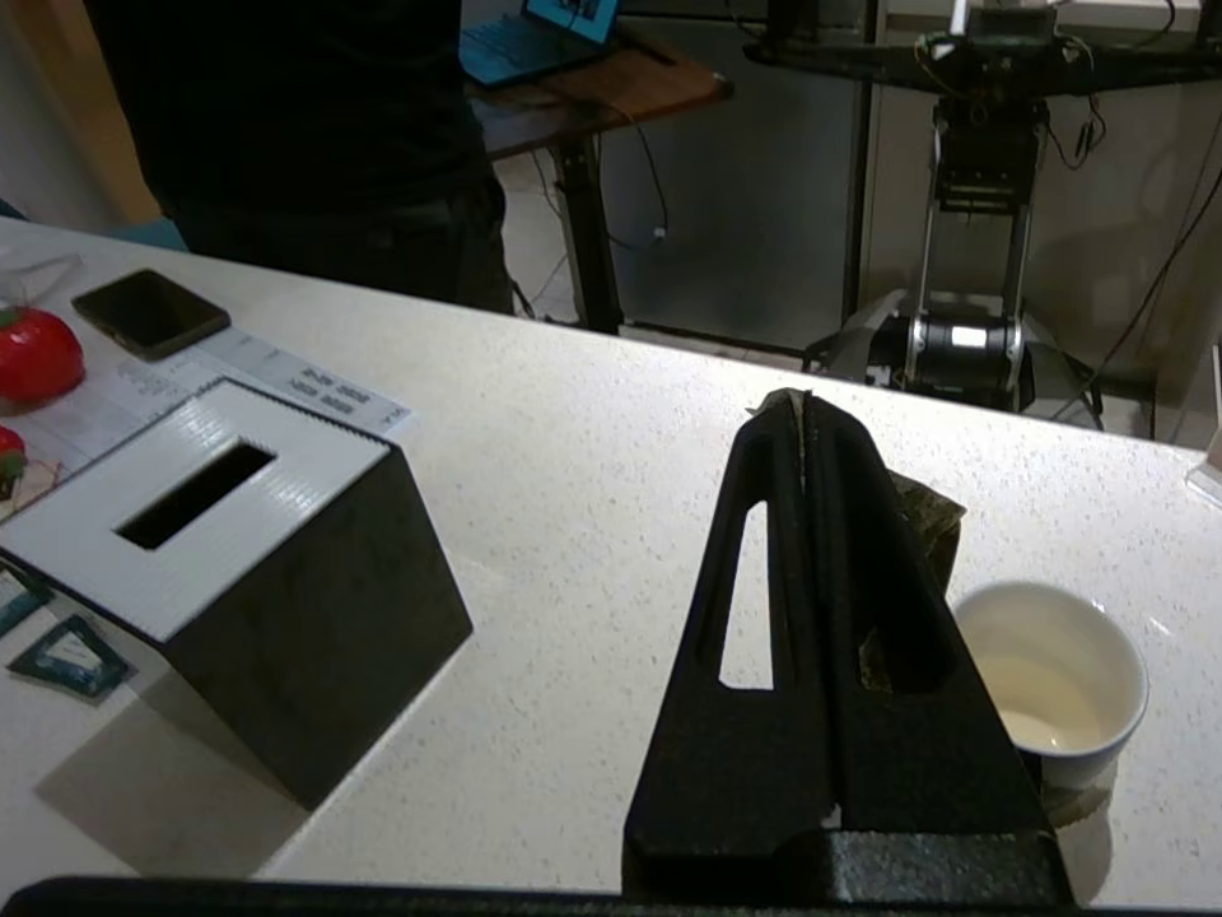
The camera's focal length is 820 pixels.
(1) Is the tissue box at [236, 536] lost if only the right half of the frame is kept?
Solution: yes
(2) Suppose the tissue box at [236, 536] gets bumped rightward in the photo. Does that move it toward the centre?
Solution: yes
